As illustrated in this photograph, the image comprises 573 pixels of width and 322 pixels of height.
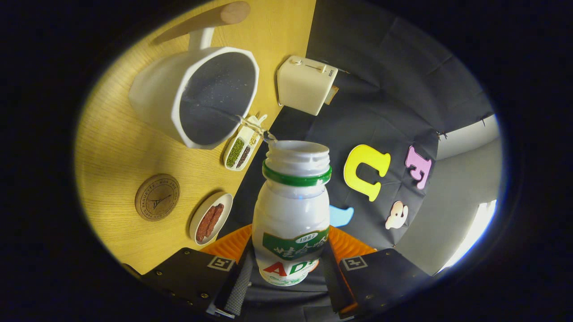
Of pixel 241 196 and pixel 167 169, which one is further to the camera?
pixel 241 196

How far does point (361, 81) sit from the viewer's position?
79.9 cm

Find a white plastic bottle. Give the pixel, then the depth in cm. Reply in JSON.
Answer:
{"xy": [291, 210], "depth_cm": 8.2}

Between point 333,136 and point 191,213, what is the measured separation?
754mm

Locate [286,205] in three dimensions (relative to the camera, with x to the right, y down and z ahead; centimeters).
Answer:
(-0.2, 2.6, 8.3)

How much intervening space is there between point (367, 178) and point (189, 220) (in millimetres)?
869

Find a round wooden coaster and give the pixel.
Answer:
(157, 197)

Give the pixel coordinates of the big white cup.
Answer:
(197,95)

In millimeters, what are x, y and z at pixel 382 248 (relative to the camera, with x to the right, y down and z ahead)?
(706, 716, 782)

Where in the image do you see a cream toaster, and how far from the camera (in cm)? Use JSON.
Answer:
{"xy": [307, 84], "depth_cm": 36.7}

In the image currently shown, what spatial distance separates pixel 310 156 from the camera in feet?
0.257

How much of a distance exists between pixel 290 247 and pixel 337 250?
0.036 metres

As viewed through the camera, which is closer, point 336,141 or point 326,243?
point 326,243

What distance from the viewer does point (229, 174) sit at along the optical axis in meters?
0.436

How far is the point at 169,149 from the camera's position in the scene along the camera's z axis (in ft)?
0.520

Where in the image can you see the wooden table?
[120,151]

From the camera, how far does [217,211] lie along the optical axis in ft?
1.289

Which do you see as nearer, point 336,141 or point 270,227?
point 270,227

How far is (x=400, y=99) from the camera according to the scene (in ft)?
2.530

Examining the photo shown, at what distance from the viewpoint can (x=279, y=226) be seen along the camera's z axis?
83 millimetres

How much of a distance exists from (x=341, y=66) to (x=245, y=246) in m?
1.121

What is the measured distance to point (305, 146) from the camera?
0.093m
